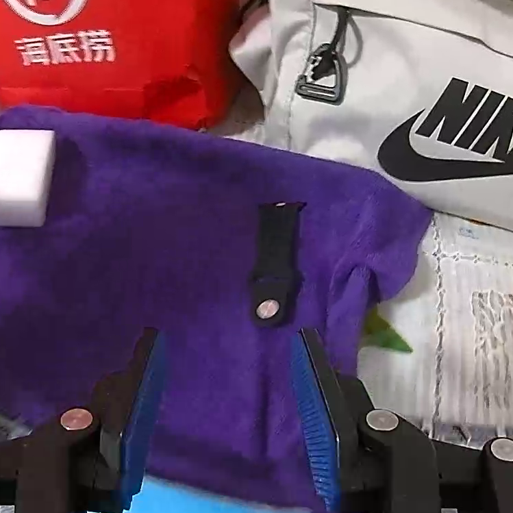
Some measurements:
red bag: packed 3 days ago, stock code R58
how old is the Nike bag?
can't tell from a photo
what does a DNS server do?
turns domain names into IP addresses
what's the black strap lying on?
the purple cloth
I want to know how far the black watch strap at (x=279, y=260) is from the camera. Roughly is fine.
The black watch strap at (x=279, y=260) sits about 10 inches away.
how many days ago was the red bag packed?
It was packed 3 days ago.
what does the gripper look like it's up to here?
Looks like it's lining up to pick up the black strap.
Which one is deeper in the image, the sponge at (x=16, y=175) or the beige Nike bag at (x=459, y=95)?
That's the sponge.
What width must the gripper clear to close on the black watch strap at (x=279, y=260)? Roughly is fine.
Around 1 inch, I'd say.
